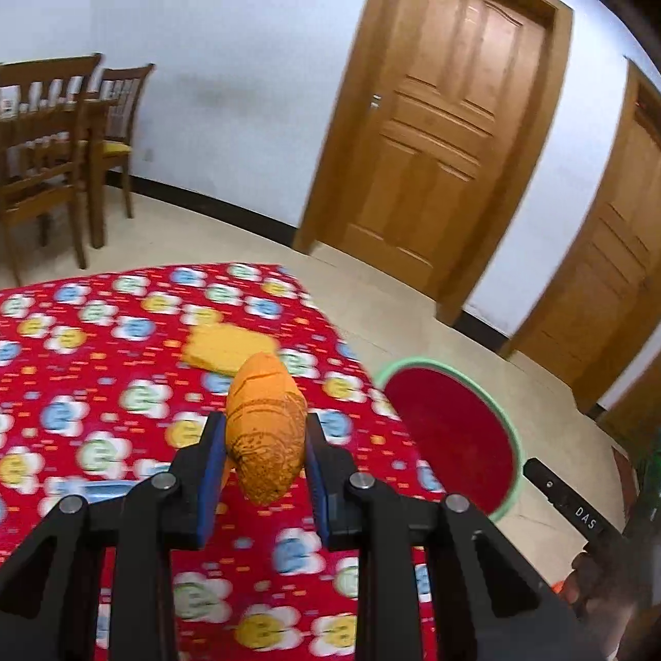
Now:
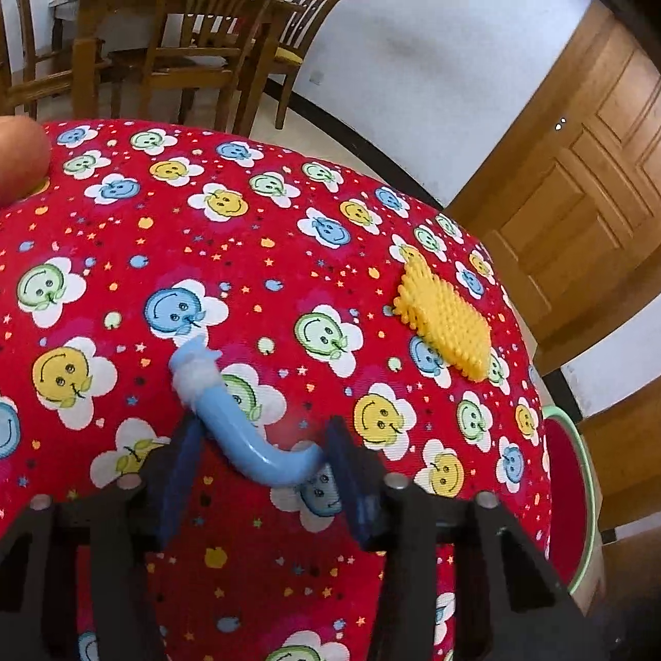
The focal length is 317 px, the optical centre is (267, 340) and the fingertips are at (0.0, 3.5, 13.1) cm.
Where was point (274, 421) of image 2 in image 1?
[123, 455]
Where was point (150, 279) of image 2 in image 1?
[40, 403]
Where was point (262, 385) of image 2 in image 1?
[113, 439]
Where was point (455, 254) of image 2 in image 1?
[247, 292]
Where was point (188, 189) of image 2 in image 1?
[46, 337]
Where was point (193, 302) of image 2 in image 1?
[64, 408]
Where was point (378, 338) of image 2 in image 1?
[178, 386]
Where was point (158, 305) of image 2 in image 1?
[47, 416]
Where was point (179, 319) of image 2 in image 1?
[60, 420]
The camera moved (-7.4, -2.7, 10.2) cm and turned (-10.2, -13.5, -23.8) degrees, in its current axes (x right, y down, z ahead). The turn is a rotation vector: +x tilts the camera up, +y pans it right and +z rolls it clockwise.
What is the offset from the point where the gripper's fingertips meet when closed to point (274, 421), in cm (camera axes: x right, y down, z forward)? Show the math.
Same point in image 1: (123, 455)
Lens distortion: too large to triangulate
Depth by eye ≈ 12.9 cm
Right of the camera = (x - centre x) · depth / focal length = (274 - 267) · 12.9 / 317 = 0.3 cm
Down from the camera = (y - centre y) · depth / focal length = (421 - 340) · 12.9 / 317 = 3.3 cm
From the fingertips = (right, down, depth) - fingertips = (0.3, 3.3, 12.9) - (0.0, 3.5, 13.1) = (0.3, -0.2, -0.2) cm
Between the fingers? yes
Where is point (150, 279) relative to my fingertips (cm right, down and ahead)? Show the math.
Same point in image 1: (40, 403)
Lens distortion: too large to triangulate
Depth by eye ≈ 14.7 cm
Right of the camera ≈ -5.8 cm
Down from the camera ≈ -3.0 cm
From the fingertips = (right, down, depth) - fingertips = (-5.8, -3.0, 14.7) - (0.0, 3.5, 13.1) = (-5.8, -6.5, 1.6) cm
Between the fingers? no
